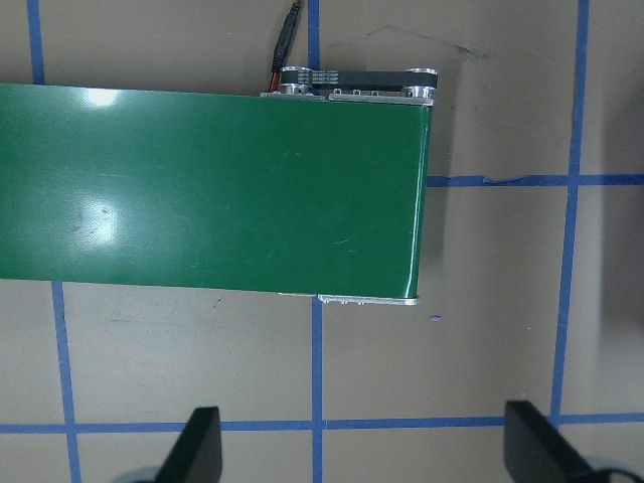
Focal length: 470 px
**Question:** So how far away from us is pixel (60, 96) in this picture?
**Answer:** Around 34.3 cm.

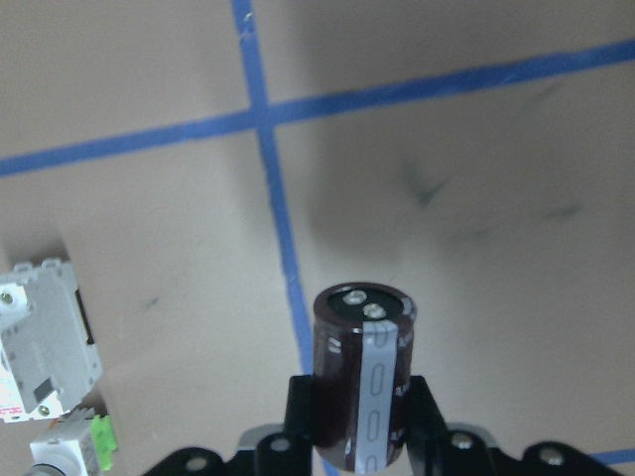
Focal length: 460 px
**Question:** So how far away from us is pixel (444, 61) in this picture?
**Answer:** Around 22.3 cm.

